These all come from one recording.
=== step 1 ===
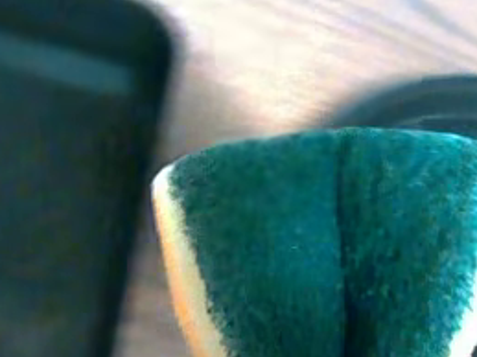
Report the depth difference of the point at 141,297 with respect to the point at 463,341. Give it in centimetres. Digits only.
18.8
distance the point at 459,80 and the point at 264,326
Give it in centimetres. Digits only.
31.7
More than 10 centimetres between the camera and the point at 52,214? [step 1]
Yes
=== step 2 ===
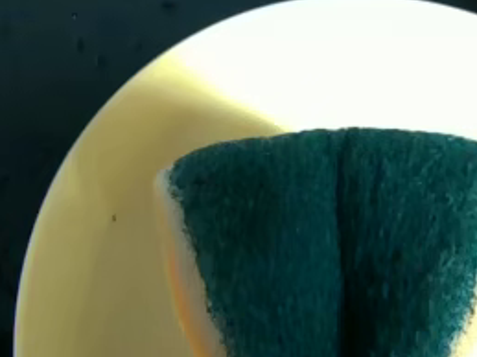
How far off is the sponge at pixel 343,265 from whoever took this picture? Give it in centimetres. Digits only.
7.6
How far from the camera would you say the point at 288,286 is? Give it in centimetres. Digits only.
7.6
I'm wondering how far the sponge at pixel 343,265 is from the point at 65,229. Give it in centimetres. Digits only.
8.9
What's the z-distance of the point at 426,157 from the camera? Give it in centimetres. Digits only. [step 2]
7.9
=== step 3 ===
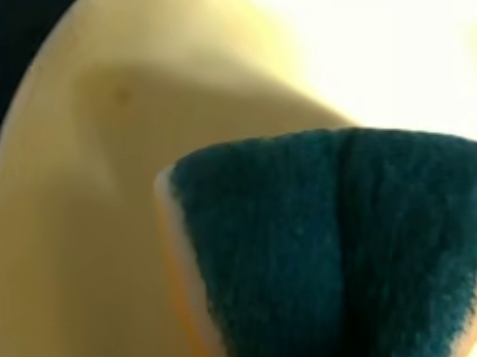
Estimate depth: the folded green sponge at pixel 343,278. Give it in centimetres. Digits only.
7.6
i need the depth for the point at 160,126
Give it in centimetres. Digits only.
13.5
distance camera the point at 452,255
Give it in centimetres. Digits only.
7.4
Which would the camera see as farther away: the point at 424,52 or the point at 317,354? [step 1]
point at 424,52
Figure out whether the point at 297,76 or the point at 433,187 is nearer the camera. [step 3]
point at 433,187
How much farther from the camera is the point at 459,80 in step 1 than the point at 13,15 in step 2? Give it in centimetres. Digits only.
16.3
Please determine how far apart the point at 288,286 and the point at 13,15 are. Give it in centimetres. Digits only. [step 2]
14.6
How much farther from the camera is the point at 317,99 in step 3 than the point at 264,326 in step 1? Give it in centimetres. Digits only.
7.4
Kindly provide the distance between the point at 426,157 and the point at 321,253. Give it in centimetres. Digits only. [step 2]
2.0
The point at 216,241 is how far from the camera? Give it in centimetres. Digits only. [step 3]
8.0
